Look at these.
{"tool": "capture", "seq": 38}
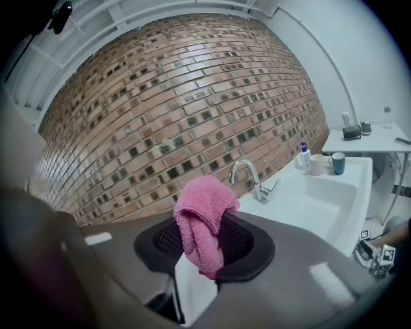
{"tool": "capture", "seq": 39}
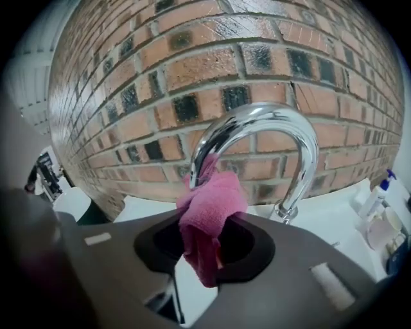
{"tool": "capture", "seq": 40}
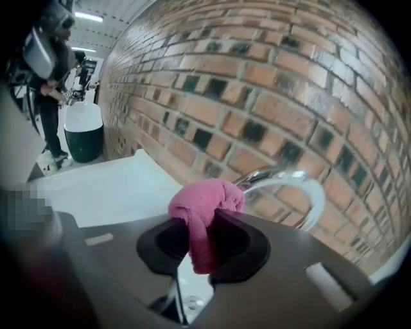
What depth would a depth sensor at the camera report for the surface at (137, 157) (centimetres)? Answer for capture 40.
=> 34.8
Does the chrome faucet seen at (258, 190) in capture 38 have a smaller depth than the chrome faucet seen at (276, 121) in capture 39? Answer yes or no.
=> No
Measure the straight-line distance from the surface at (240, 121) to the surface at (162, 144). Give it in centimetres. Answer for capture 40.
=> 24.4
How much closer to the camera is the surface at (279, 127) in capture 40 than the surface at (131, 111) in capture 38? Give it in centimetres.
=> 24.2
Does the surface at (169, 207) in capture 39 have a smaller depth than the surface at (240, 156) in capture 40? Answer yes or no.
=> No
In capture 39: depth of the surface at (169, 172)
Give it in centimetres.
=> 21.8
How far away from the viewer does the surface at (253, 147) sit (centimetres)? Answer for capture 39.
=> 15.3
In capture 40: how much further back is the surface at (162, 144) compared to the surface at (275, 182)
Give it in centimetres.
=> 20.8
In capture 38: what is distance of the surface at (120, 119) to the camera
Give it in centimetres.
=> 37.9
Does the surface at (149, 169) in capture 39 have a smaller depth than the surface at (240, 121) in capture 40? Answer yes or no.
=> No
